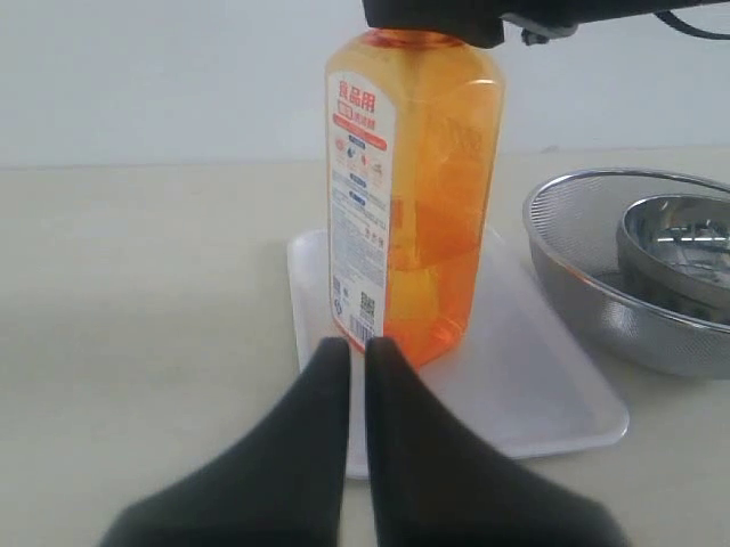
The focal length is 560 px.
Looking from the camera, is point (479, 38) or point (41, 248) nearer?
point (479, 38)

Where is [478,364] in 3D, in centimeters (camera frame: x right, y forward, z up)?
(8.1, 39.3, -8.1)

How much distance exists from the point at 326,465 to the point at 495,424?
307 mm

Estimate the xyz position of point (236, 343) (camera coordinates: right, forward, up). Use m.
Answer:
(-0.091, 0.406, -0.069)

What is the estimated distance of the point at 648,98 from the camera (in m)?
0.688

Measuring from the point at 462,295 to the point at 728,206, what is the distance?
260mm

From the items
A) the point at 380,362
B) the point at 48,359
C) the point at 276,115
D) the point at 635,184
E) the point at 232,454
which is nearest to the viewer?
the point at 232,454

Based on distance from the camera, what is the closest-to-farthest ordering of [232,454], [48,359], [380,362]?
[232,454] < [380,362] < [48,359]

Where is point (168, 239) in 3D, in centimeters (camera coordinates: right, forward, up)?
(-18.1, 52.5, 0.8)

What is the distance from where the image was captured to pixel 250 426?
13.49 inches

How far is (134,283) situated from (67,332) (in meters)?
0.068

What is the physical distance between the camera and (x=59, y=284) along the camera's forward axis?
0.462m

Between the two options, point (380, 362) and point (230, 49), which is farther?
point (230, 49)

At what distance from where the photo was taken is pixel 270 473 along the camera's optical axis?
0.064 m

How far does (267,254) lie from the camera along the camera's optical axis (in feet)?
1.669

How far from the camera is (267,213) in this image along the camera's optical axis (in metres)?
0.573

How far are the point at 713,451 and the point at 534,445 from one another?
0.351 feet

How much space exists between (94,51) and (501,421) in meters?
0.523

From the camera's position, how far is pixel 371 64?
0.937 ft

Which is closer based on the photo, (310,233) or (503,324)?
(503,324)

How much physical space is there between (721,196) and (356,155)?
33.6 centimetres

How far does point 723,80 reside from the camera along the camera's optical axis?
2.254ft

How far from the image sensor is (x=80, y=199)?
0.585 metres
